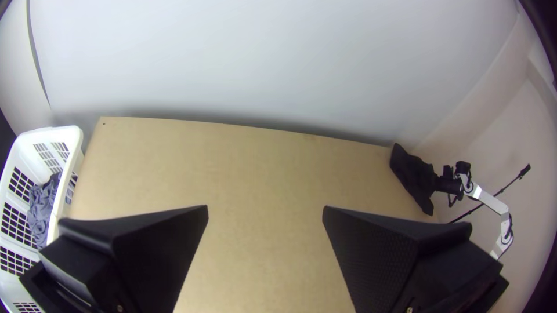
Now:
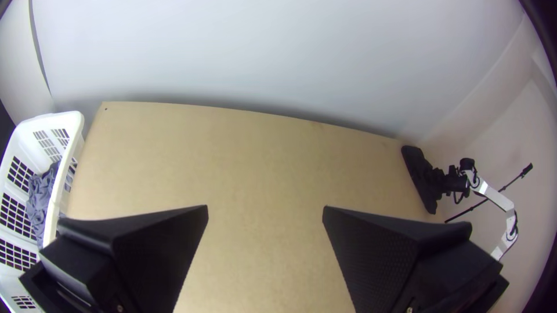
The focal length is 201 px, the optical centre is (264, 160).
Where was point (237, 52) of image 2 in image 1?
[229, 67]
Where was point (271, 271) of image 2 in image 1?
[264, 281]
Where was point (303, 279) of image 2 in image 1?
[295, 288]
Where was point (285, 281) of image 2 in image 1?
[278, 290]
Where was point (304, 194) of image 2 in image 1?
[296, 206]
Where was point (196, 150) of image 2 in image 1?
[191, 165]
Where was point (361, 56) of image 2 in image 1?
[352, 67]
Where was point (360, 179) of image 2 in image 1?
[352, 190]
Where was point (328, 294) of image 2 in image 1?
[321, 303]
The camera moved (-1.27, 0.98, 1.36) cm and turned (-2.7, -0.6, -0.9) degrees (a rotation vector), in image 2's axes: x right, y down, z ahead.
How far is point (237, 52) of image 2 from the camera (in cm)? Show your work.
Match in image 1: (229, 67)
Lens distortion: too large to triangulate
Depth ≈ 46.6 cm
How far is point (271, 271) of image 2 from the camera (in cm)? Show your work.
Match in image 1: (264, 281)
Lens distortion: too large to triangulate
Depth ≈ 32.0 cm
